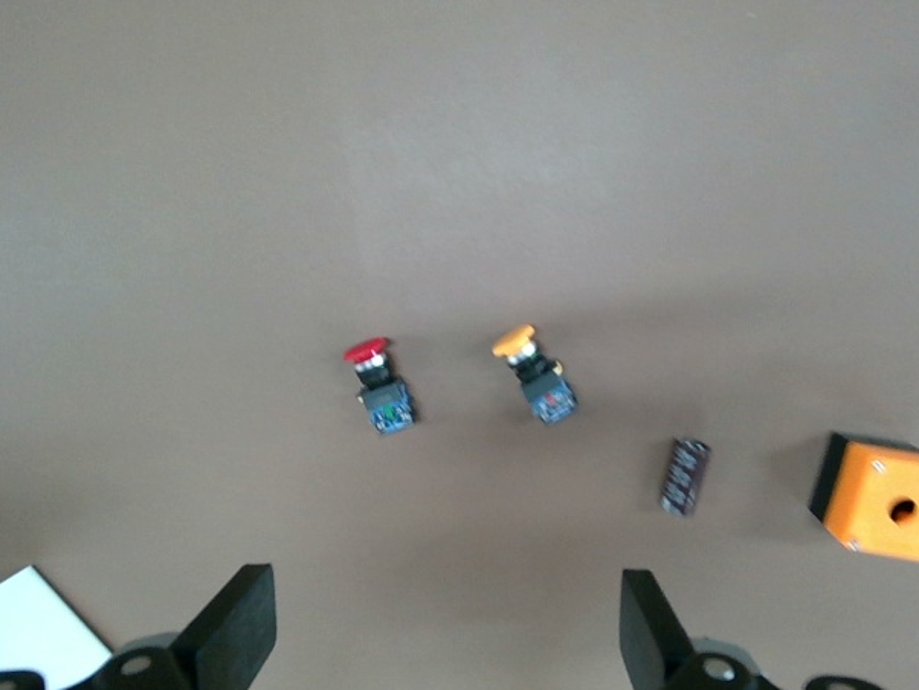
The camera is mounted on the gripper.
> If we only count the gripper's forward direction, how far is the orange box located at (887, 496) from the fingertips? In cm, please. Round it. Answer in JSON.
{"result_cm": 28}
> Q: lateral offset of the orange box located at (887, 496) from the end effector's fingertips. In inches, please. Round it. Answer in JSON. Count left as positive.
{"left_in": -13}
